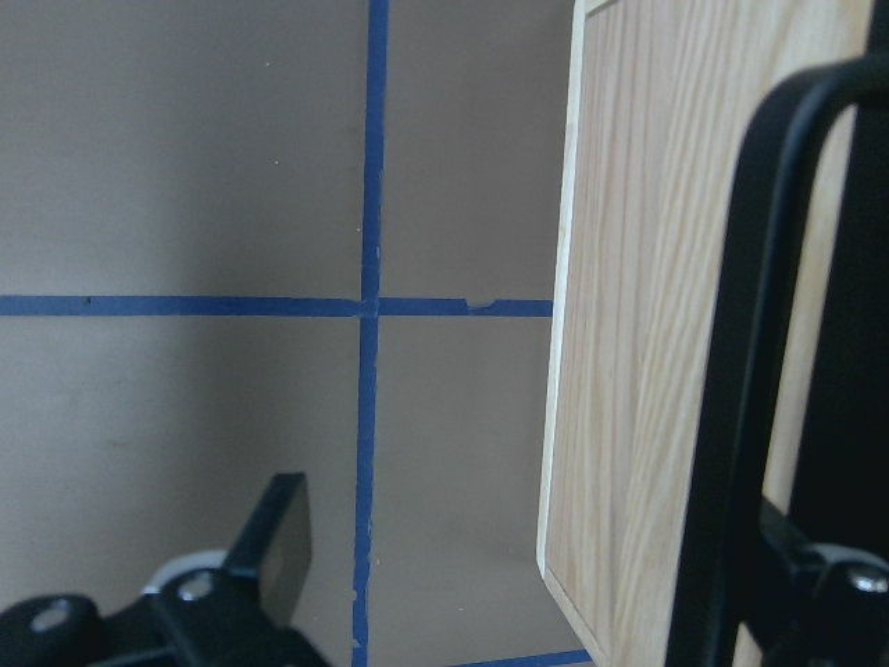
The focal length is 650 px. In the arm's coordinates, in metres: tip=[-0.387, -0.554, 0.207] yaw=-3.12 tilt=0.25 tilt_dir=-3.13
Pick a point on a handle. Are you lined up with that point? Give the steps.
Handle: at (743, 349)
Where the gripper would land: (391, 327)
Offset right in the image ≈ 0.025 m
Offset up in the image ≈ 0.045 m (measured in the arm's xy plane; from this camera angle, the point appears below the landing spot)
Image right, in the arm's axes = (cos(yaw), sin(yaw)) = (cos(-3.12), sin(-3.12)) = (-1.000, -0.022)
Image up, in the arm's axes = (-sin(yaw), cos(yaw)) = (0.022, -1.000)
Move = offset right × image right + offset up × image up = 0.025 × (-1.000, -0.022) + 0.045 × (0.022, -1.000) = (-0.024, -0.046) m
New position = tip + move = (-0.387, -0.554) + (-0.024, -0.046) = (-0.411, -0.600) m
Distance to move = √((-0.024)² + (-0.046)²) = 0.052 m
Lined up (within 0.02 m)? 0.052 ≥ 0.02, so no
